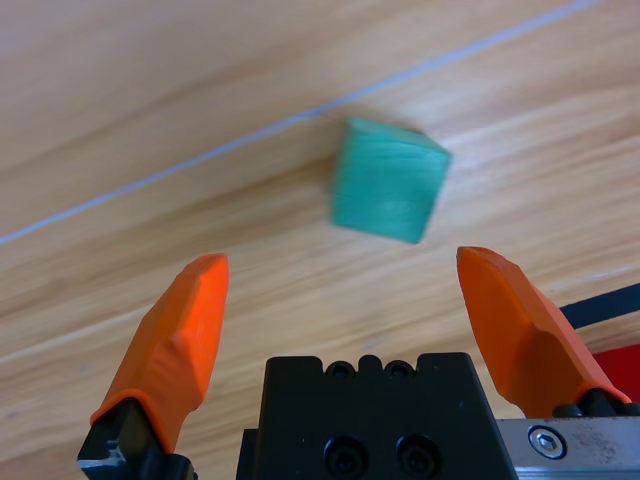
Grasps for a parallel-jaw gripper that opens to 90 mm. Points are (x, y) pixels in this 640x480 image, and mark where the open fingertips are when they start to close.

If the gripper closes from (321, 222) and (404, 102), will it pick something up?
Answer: Yes

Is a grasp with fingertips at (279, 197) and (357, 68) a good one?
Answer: No

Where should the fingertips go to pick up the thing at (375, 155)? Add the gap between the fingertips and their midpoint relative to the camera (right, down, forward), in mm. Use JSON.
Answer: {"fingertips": [[364, 245], [417, 97]], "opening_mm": 78, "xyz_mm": [35, -33, 196]}

